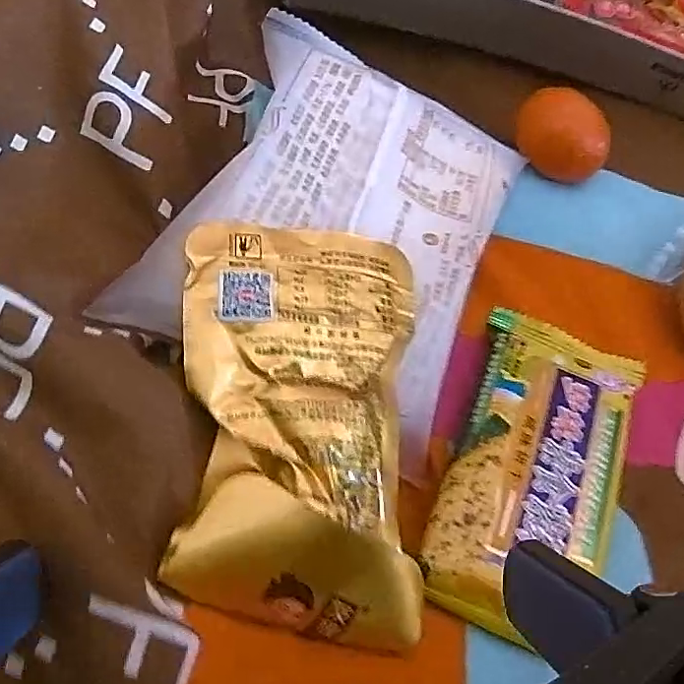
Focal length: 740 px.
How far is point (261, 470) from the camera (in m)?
0.17
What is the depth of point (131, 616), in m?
0.14
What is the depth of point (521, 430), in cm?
20.6
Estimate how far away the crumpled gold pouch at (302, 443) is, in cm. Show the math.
Actual size ≈ 9.9 cm
Edge pixels: (287, 629), (321, 231)
Apparent size = √((321 - 287)² + (629 - 231)²) = 399 px
Distance from the camera = focal length × actual size / apparent size = 740 × 9.9 / 399 = 18.4 cm
